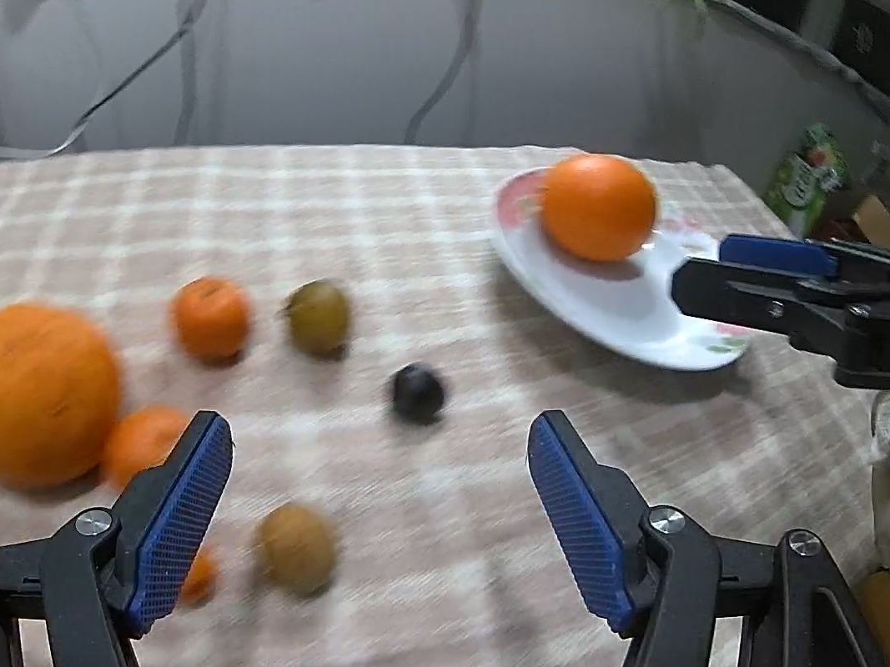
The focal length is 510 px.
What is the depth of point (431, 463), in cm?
19.7
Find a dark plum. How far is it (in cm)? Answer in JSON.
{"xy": [418, 394], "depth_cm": 20.4}
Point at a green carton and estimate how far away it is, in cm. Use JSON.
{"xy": [808, 182], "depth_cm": 65.2}
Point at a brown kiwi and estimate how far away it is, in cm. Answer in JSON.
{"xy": [297, 549], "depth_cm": 14.3}
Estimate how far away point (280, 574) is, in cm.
14.2
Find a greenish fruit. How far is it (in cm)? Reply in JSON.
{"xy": [320, 317], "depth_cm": 21.9}
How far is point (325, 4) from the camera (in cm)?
44.5
